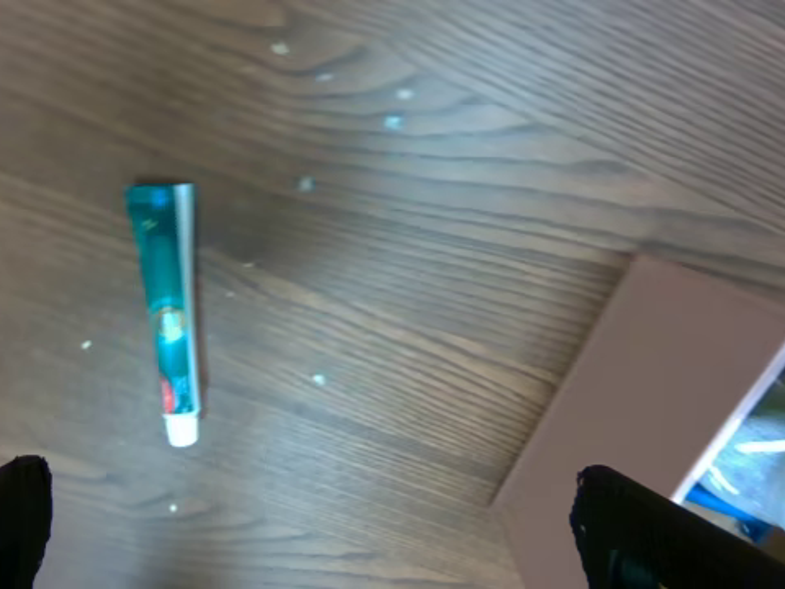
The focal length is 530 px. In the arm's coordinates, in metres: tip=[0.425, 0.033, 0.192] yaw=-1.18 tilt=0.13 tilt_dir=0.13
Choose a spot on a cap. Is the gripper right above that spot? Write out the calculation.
Cap: pixel (182, 424)
Where the gripper would land: (304, 237)
Error right in the picture ~ -0.072 m
Error up in the picture ~ -0.110 m
Picture right, in the arm's axes = (cos(yaw), sin(yaw)) = (cos(-1.18), sin(-1.18)) = (0.381, -0.925)
Picture up, in the arm's axes = (-sin(yaw), cos(yaw)) = (0.925, 0.381)
Move = error right * picture right + error up * picture up = -0.072 * (0.381, -0.925) + (-0.110) * (0.925, 0.381) = (-0.129, 0.025) m
New position = tip + move = (0.425, 0.033) + (-0.129, 0.025) = (0.296, 0.058) m
Distance to move = sqrt((-0.129)**2 + 0.025**2) = 0.131 m
Lined up (within 0.02 m)? 0.131 >= 0.02, so no
